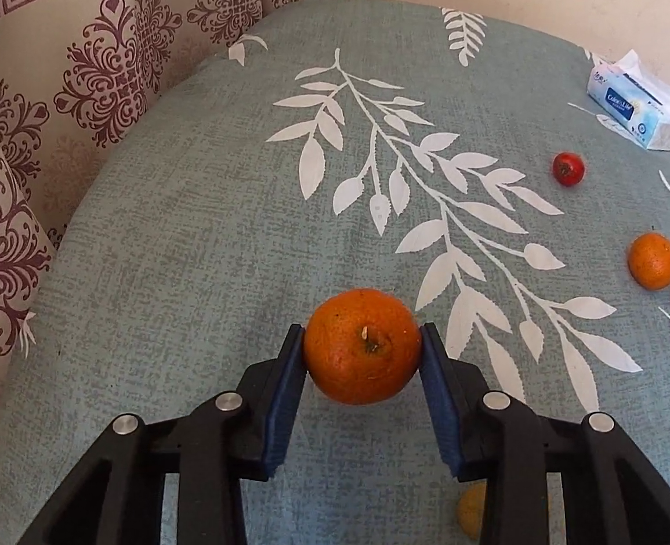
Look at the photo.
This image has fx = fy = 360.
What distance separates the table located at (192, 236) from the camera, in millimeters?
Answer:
173 millimeters
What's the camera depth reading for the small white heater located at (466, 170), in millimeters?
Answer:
not in the image
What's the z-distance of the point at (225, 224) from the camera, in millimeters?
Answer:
181 millimeters
